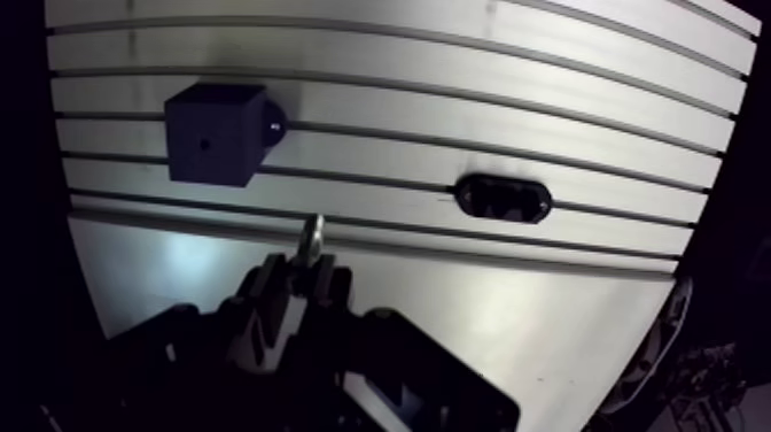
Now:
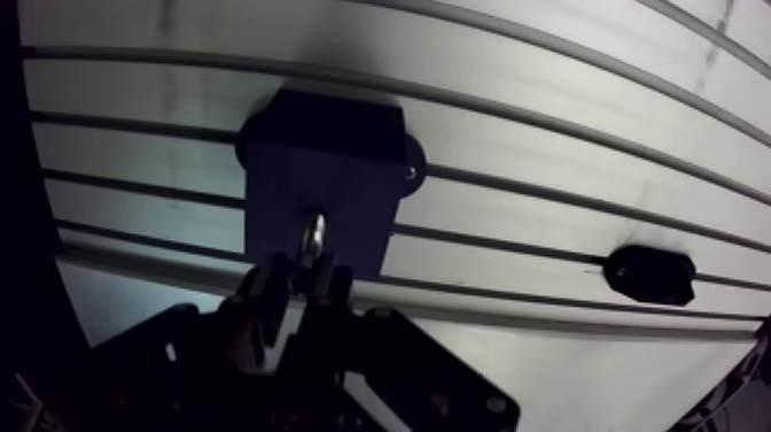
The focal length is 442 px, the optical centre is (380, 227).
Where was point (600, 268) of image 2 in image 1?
[452, 196]
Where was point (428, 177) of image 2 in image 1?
[290, 130]
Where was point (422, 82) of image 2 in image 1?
[277, 67]
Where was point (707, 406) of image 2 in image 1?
[645, 357]
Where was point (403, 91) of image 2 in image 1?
[271, 75]
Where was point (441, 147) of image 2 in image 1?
[298, 109]
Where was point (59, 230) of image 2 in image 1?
[71, 196]
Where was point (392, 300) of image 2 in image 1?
[293, 232]
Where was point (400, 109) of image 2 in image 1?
[264, 86]
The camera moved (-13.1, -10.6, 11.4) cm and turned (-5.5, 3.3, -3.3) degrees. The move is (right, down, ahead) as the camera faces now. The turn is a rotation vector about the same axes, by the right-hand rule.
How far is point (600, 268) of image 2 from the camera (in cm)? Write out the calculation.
Same point in image 1: (452, 196)
Lens distortion: too large to triangulate
Estimated depth ≈ 33.3 cm
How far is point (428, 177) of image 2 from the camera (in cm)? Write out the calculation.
Same point in image 1: (290, 130)
Lens distortion: small
Without the rotation = (290, 130) rotated by (5.5, -3.3, 3.3) degrees = (268, 77)
Parallax in x = 268 - 428 = -160 px
Pixels from centre = 268 - 380 = -112 px
Depth = (focal length × move right - pixels from centre × move ahead) / parallax = (442 × (-13.1) - (-112) × 11.4) / (-160) = (-5790.2 - (-1276.8)) / (-160) = -4513.4 / (-160) = 28.2 cm
